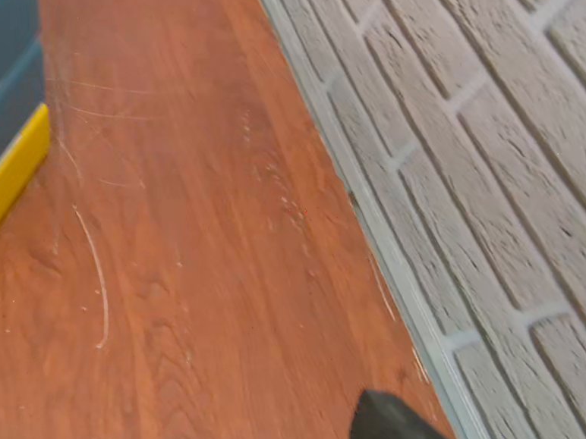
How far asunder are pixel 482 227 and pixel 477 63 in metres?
0.11

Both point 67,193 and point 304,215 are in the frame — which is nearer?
point 67,193

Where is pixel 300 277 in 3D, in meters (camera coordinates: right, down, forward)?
(0.001, 0.045, 0.478)

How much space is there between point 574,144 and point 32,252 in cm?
37.7

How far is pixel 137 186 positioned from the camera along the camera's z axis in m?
0.45

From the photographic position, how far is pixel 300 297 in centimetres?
47.3

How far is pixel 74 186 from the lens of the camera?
16.83 inches

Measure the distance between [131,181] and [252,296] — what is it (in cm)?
14.0

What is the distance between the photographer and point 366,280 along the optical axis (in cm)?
50.5

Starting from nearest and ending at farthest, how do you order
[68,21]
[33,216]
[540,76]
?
1. [540,76]
2. [33,216]
3. [68,21]

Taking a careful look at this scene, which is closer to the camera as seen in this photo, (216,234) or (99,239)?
(99,239)

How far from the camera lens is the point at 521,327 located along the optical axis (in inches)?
17.06

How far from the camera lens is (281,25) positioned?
2.024 ft

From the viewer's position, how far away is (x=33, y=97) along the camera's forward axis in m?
0.33

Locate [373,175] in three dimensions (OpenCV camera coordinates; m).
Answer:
(0.068, -0.041, 0.527)

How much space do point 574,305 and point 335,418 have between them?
173 millimetres

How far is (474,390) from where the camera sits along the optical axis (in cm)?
47.5

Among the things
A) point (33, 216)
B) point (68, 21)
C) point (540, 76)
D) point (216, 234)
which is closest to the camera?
point (540, 76)

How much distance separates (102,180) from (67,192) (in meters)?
0.03

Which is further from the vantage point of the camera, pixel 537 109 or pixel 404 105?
pixel 404 105

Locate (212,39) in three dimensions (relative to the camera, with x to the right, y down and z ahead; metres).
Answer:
(-0.087, -0.187, 0.558)

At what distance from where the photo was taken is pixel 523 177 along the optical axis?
40.3cm

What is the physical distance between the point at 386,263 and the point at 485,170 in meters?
0.14
